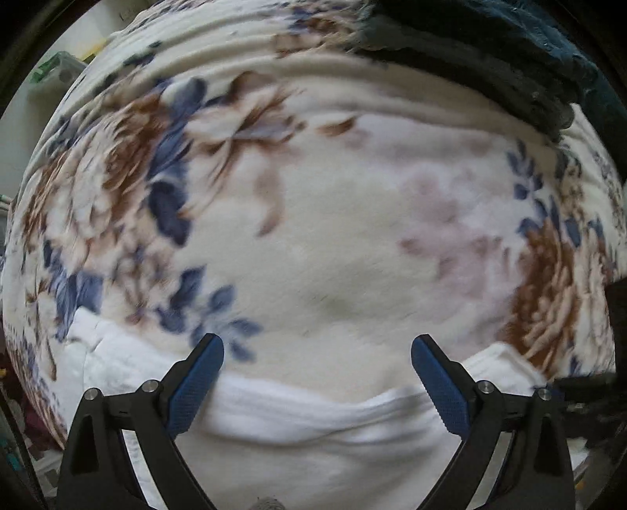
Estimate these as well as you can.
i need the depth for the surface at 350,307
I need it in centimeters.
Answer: 12.4
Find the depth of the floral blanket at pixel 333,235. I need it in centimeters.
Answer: 12.9
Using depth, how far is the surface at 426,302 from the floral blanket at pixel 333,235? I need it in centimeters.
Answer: 6.5
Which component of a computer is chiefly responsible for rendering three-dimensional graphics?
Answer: The graphics processing unit
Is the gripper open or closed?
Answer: The gripper is open.
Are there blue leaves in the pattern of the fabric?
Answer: Yes, there are.
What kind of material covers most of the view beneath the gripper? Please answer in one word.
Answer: Fabric
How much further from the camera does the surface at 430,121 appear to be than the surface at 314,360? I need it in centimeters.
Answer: 2.2
